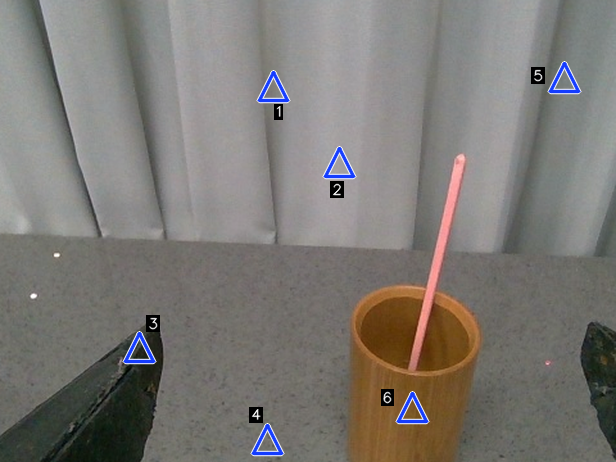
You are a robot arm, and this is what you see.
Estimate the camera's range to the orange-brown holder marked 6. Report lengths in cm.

31.0 centimeters.

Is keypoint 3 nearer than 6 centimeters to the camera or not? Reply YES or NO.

NO.

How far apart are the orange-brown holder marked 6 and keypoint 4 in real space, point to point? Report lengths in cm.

14.8 centimeters.

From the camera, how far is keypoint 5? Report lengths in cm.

55.9 centimeters.

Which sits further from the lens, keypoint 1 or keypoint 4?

Keypoint 1.

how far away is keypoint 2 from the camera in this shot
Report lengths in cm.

57.9 centimeters.

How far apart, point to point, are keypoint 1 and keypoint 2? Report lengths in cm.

11.1 centimeters.

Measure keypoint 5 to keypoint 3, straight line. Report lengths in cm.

59.7 centimeters.

